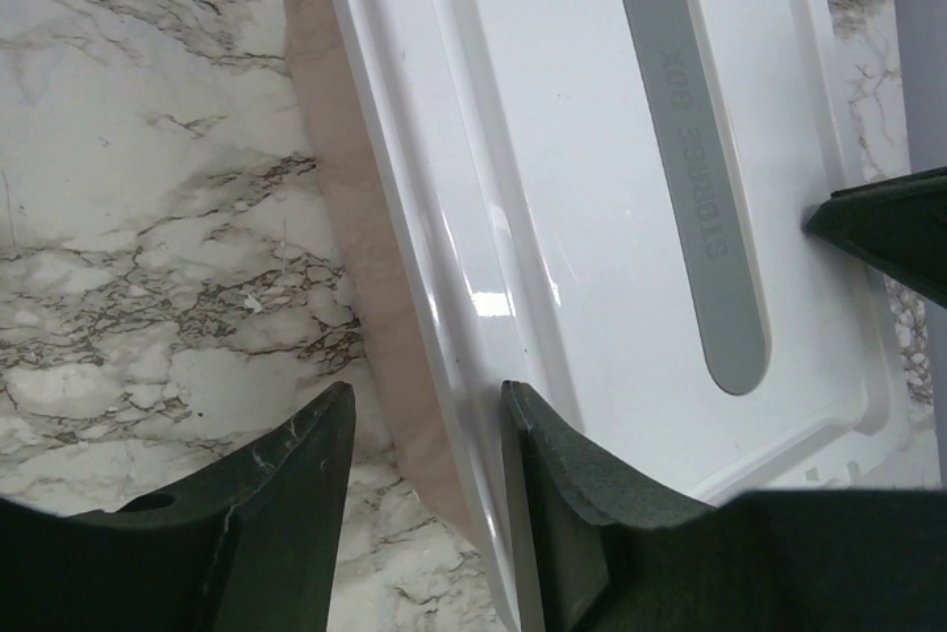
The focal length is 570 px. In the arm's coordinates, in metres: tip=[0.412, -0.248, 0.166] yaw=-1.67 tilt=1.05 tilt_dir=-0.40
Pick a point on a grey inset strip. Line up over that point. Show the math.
Grey inset strip: at (663, 33)
Spot straight below the gripper: (300, 390)
Gap right in the image ≈ 0.081 m
Gap up in the image ≈ 0.120 m
Image right, in the arm's axes = (cos(yaw), sin(yaw)) = (cos(-1.67), sin(-1.67)) = (-0.099, -0.995)
Image up, in the arm's axes = (-sin(yaw), cos(yaw)) = (0.995, -0.099)
Move = gap right × image right + gap up × image up = 0.081 × (-0.099, -0.995) + 0.120 × (0.995, -0.099) = (0.111, -0.092) m
Goal = tip + move = (0.412, -0.248) + (0.111, -0.092) = (0.523, -0.340) m
Distance to move = √(0.111² + (-0.092)²) = 0.144 m
Lined up to begin with (within 0.02 m)? 0.144 ≥ 0.02, so no
